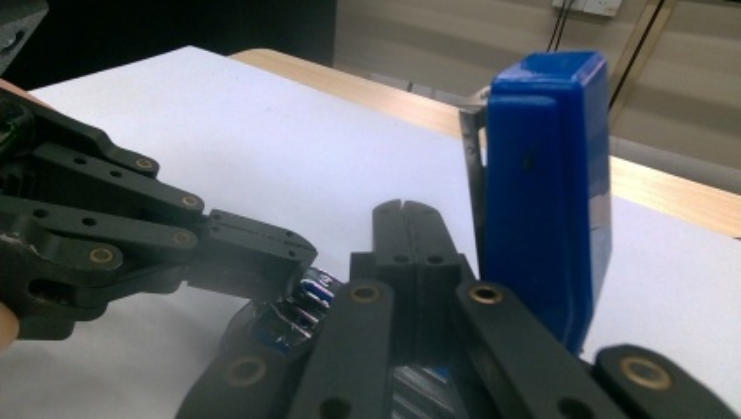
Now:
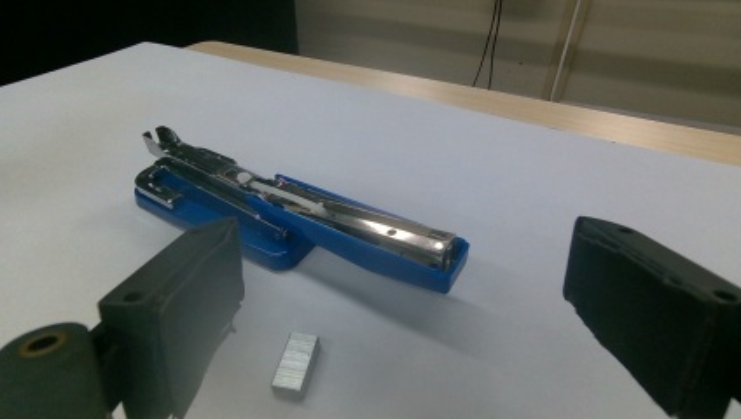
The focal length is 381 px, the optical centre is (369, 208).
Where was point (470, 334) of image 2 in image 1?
out of view
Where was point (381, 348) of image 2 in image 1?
out of view
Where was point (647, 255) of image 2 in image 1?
on the gripper
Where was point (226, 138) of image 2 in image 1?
[334, 229]
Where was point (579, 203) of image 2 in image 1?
out of view
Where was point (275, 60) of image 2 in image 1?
[350, 85]
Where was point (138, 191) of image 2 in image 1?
[230, 352]
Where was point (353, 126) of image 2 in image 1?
hidden
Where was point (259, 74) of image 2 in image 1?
[349, 113]
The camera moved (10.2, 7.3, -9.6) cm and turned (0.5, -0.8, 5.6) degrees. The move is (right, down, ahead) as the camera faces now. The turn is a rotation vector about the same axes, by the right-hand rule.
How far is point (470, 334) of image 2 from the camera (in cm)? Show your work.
Match in image 1: out of view, so can't triangulate
Depth ~ 16.7 cm
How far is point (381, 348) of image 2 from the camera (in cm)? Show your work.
Match in image 1: out of view, so can't triangulate
Depth ~ 16.4 cm
